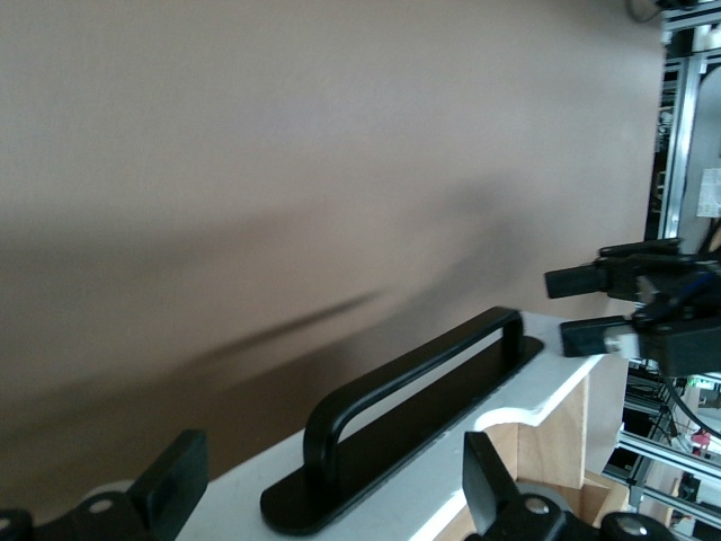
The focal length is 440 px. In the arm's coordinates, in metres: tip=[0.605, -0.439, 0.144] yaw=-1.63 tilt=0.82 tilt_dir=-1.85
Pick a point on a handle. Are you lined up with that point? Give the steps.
Handle: pixel (381, 382)
Where the gripper would land, going straight down: (336, 440)
Gap right in the image ≈ 0.028 m
Gap up in the image ≈ 0.013 m
Image right, in the arm's axes = (cos(yaw), sin(yaw)) = (cos(-1.63), sin(-1.63)) = (-0.059, -0.998)
Image up, in the arm's axes = (-sin(yaw), cos(yaw)) = (0.998, -0.059)
Move = gap right × image right + gap up × image up = 0.028 × (-0.059, -0.998) + 0.013 × (0.998, -0.059) = (0.011, -0.029) m
Goal = tip + move = (0.605, -0.439) + (0.011, -0.029) = (0.616, -0.468) m
Distance to move = √(0.011² + (-0.029)²) = 0.031 m
Lined up (within 0.02 m)? 0.031 ≥ 0.02, so no
